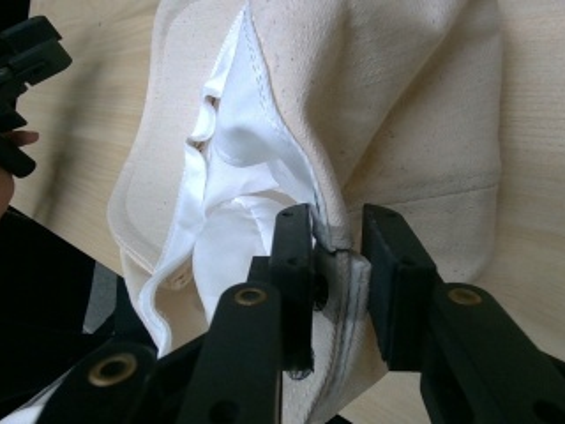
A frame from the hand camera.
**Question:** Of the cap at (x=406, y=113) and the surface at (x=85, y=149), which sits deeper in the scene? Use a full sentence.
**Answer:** Of the cap at (x=406, y=113) and the surface at (x=85, y=149), the camera is farther from the surface at (x=85, y=149).

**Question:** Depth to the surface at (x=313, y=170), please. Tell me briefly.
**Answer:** The camera is separated from the surface at (x=313, y=170) by 8.9cm.

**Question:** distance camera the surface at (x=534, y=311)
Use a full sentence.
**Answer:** From the viewpoint of this photo, the surface at (x=534, y=311) is 13.5cm away.

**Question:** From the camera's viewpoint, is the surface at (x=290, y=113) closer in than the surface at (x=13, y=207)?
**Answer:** yes

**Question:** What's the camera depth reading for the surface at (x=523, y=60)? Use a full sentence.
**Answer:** The distance from the camera to the surface at (x=523, y=60) is 14.1cm.

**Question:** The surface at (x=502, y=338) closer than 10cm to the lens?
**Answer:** yes

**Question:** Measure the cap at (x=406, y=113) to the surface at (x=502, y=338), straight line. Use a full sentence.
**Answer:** Between the cap at (x=406, y=113) and the surface at (x=502, y=338), the distance is 8.3cm.

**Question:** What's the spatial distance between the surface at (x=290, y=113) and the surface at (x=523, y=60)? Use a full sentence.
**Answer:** The straight-line distance between the surface at (x=290, y=113) and the surface at (x=523, y=60) is 10.9cm.

